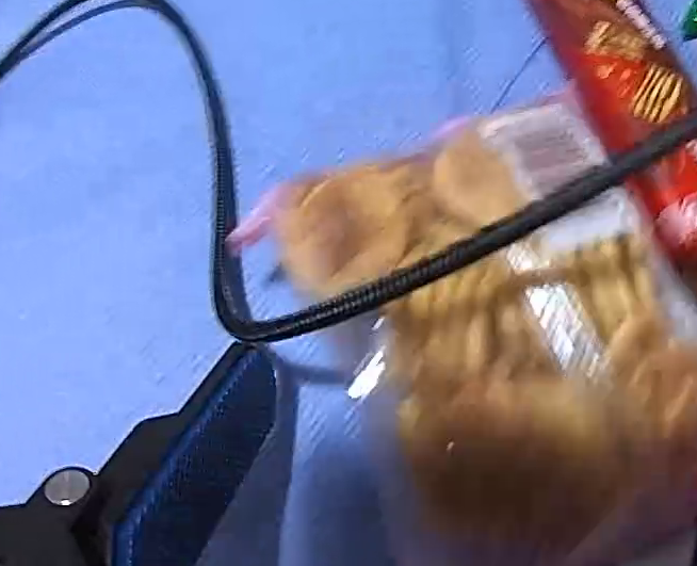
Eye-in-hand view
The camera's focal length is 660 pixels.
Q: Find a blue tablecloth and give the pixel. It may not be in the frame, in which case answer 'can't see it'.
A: (69, 213)
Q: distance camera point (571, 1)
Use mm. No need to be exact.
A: about 150 millimetres
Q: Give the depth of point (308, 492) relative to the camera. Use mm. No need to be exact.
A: about 132 millimetres
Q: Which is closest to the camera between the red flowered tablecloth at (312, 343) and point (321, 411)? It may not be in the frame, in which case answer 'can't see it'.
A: can't see it
